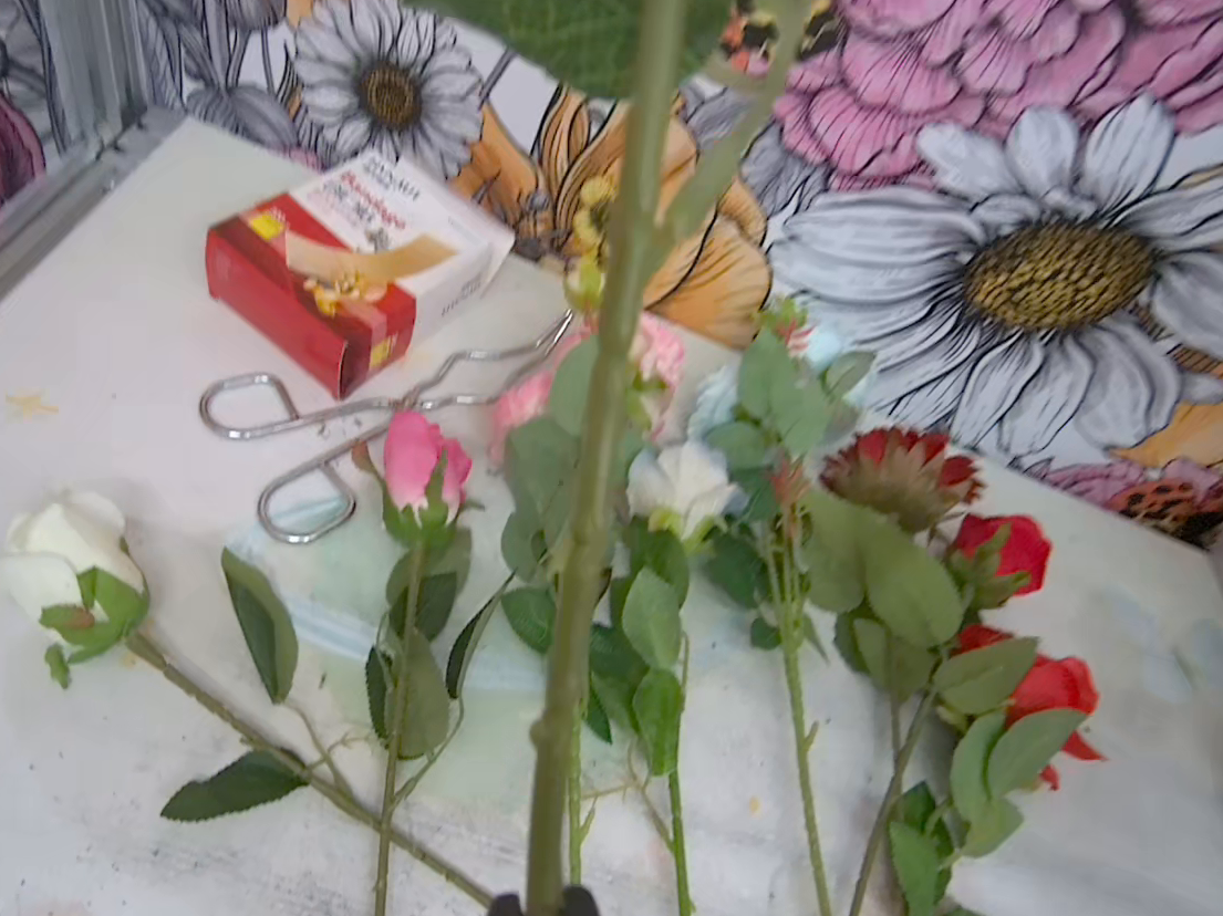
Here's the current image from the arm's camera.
### If the white bloom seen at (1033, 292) were nudged slightly leftward in the image, would it get farther sideways from the pink rosebud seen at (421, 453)?
No

### Camera's view: is rightward or leftward the way to push the white bloom so it ends up touching the pink rosebud?
Leftward

